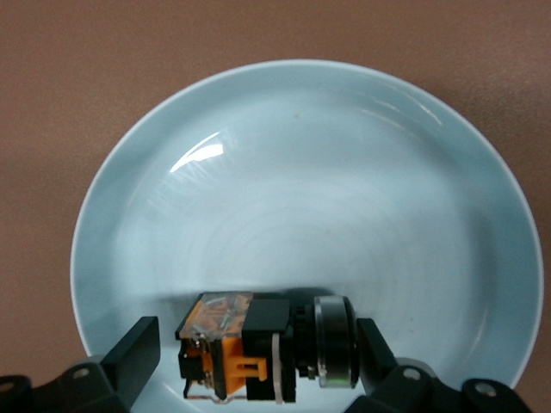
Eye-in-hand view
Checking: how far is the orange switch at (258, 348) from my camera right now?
approximately 4.7in
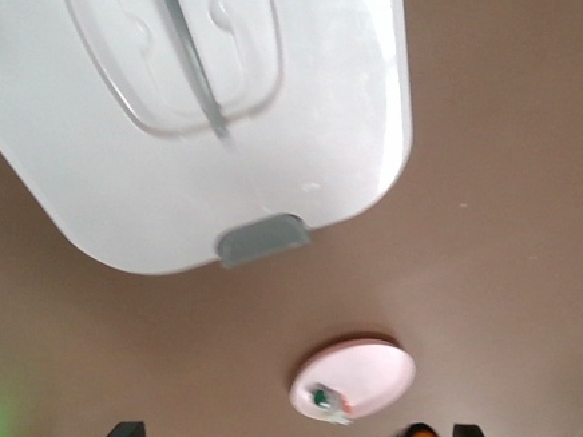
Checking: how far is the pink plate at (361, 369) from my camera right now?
approximately 29.2in
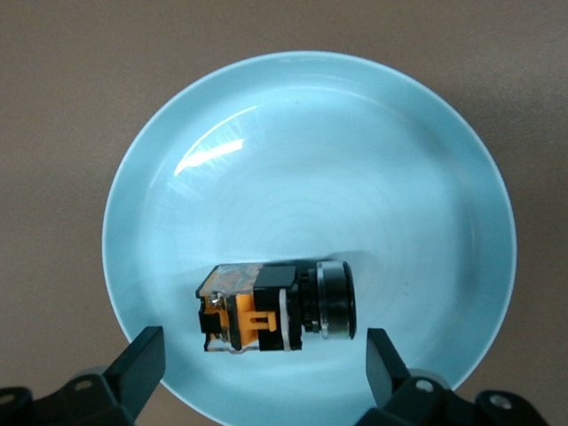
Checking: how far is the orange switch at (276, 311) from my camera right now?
approximately 5.6in
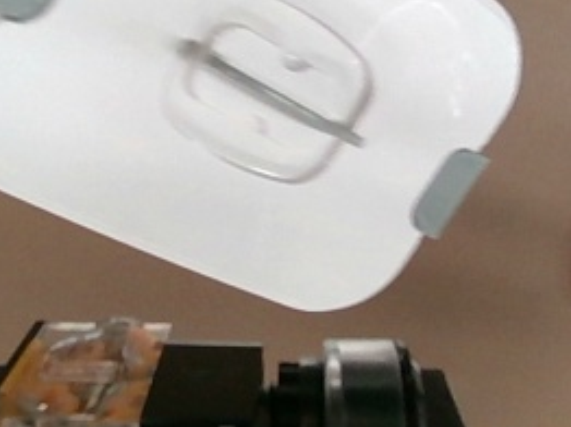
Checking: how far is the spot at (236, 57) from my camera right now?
approximately 18.4in
